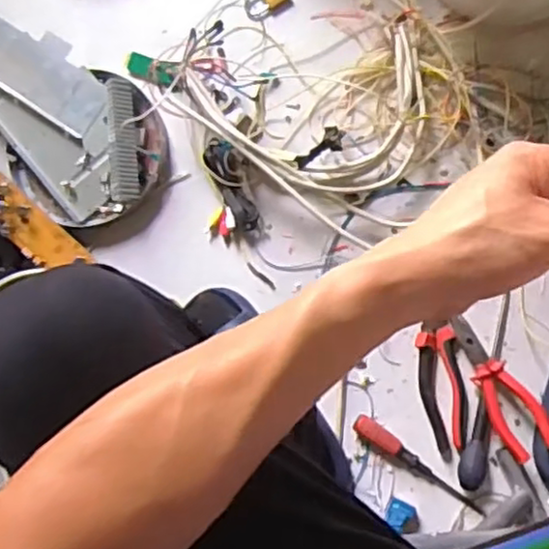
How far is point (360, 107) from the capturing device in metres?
0.831

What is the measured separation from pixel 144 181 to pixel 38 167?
0.142 meters

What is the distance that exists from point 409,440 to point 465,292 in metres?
0.477

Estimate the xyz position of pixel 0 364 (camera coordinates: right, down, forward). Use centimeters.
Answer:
(-14.8, 4.8, 38.1)

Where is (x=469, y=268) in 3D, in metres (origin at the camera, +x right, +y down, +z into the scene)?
(0.096, -0.003, 0.338)

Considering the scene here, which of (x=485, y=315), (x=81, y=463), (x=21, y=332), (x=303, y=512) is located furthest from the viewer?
(x=485, y=315)

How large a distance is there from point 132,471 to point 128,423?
0.069 ft

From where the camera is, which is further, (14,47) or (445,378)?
(14,47)

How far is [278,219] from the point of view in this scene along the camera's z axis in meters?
0.843

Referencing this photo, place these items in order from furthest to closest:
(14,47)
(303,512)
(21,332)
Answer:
(14,47), (303,512), (21,332)

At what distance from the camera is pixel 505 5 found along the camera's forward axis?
28.26 inches

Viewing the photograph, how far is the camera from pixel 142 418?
0.323 meters

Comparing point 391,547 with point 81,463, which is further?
point 391,547

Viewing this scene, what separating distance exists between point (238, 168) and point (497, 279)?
539 mm

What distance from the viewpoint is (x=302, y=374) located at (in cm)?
34.7

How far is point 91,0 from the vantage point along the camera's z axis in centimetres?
89.3

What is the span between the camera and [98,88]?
2.816 feet

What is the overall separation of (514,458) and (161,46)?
0.662 metres

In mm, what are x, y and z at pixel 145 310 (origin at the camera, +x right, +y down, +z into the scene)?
(-76, 21, 411)

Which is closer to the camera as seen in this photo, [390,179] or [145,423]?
[145,423]

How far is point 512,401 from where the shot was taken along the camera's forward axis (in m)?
0.786

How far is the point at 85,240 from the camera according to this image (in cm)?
88.5

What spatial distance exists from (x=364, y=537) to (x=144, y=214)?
52.0 cm
